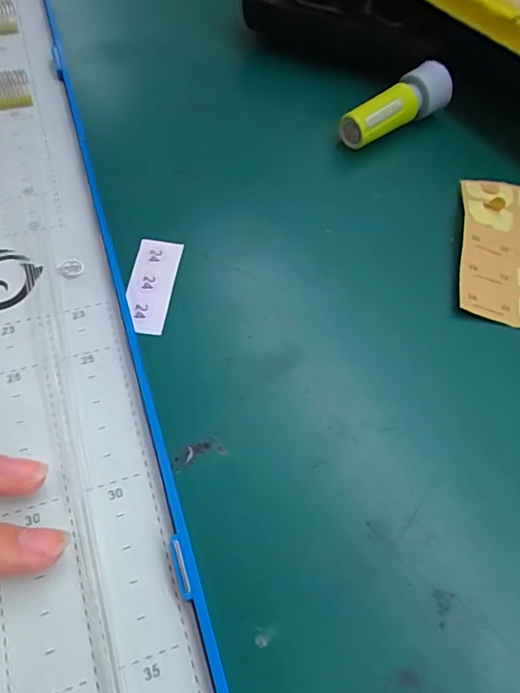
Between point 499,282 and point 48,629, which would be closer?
point 48,629

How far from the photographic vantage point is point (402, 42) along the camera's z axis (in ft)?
0.861

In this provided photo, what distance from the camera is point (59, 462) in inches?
6.41

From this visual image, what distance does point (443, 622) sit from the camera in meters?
0.155

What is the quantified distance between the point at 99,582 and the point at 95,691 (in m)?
0.027

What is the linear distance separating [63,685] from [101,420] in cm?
7.6

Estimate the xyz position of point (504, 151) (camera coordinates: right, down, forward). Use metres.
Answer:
(0.131, -0.104, 0.265)

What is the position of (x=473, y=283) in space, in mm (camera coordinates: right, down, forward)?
(93, -27, 215)

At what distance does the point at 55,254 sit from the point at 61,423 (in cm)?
7.4

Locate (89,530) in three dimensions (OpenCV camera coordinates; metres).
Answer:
(-0.053, 0.057, 0.155)

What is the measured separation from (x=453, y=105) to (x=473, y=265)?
103 millimetres

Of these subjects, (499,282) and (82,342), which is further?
(499,282)

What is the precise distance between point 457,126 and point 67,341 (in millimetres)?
224

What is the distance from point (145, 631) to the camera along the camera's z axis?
14.3 cm

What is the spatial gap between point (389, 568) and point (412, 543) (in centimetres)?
1.1

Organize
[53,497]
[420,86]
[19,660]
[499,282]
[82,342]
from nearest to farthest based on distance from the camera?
1. [19,660]
2. [53,497]
3. [82,342]
4. [499,282]
5. [420,86]

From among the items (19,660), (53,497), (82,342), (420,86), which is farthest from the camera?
(420,86)

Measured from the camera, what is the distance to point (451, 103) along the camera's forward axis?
0.263 m

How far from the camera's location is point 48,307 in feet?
0.623

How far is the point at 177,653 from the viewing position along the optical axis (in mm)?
142

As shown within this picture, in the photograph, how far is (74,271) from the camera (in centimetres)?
19.8

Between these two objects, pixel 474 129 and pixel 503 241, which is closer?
pixel 503 241

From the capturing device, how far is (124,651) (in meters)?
0.140
